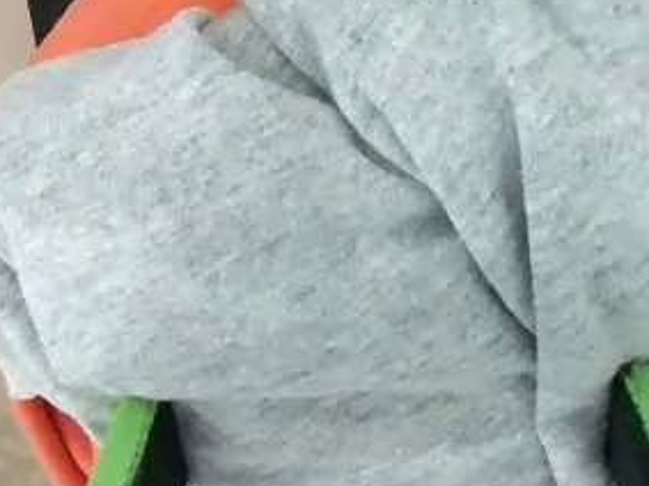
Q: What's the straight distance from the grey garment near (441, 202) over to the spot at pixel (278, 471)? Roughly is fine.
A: 6 cm.
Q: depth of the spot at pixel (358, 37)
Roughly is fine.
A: 10 cm.
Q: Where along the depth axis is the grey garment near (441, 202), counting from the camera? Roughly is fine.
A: 11 cm.
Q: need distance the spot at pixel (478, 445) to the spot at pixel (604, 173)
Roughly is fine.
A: 5 cm.
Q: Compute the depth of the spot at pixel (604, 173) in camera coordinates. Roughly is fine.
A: 10 cm.
